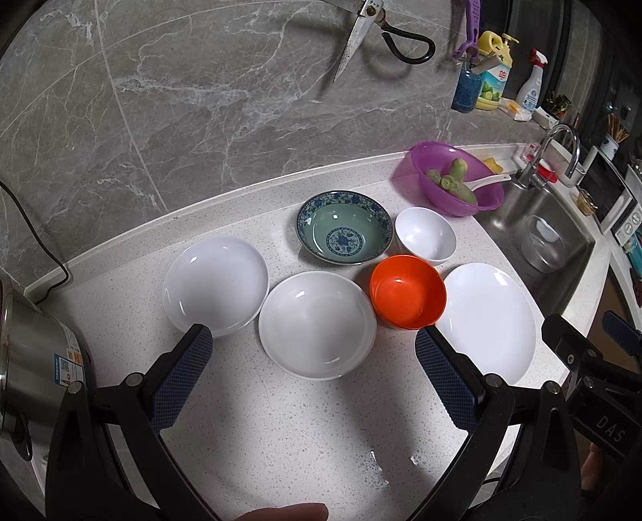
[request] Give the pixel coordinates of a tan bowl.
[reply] I can't tell, because I don't see any tan bowl.
[request] Quick check: how far is the small white bowl at (425, 235) from the surface at (216, 332)? Roughly is fine.
[reply] 0.39 m.
[request] Where in the image do you see a blue-patterned green bowl, and how far from the camera (in meters)?
[reply] (344, 227), 0.42 m
[request] how far is the surface at (206, 160) from the large white plate at (488, 321) in real life
Roughly is fine.
[reply] 0.53 m.
